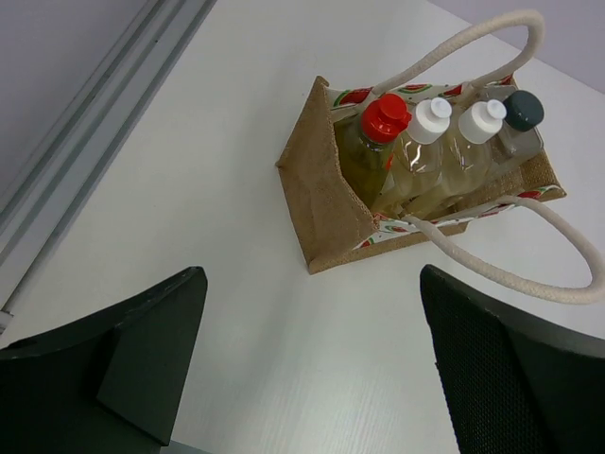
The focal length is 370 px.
So is the white cap @ (x=479, y=123) left of the fingers, or right of them?
1) right 2) left
Answer:
1
how far sideways is the yellow bottle @ (x=467, y=153) from the tool tip
1) right: 5 inches 2) left: 5 inches
Answer:
1
How far do I need to slide sideways to line up with the canvas bag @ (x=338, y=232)?
1) left: 1 inch 2) right: 1 inch
Answer:
2
how far ahead along the gripper direction is the canvas bag
1) 5 inches 2) 3 inches
Answer:
1
In the direction the gripper is pointing, how far off is the white cap @ (x=479, y=123)?
1) 7 inches 2) 5 inches
Answer:
1
